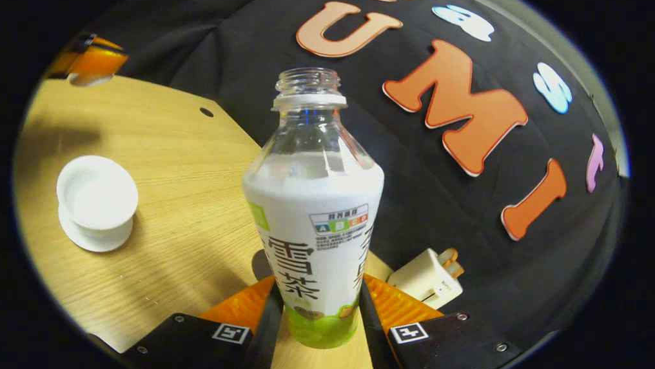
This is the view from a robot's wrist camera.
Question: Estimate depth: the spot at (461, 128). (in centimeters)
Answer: Roughly 43.2 cm.

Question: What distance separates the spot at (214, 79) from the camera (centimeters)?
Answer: Somewhere near 60.0 cm.

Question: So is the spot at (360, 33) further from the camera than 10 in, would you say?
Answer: Yep

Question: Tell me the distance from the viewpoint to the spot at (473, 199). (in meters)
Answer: Approximately 0.447 m.

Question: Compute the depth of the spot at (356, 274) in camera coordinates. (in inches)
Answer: Roughly 3.6 in from the viewpoint.

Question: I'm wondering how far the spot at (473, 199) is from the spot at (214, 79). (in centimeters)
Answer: 94.8 cm or so.

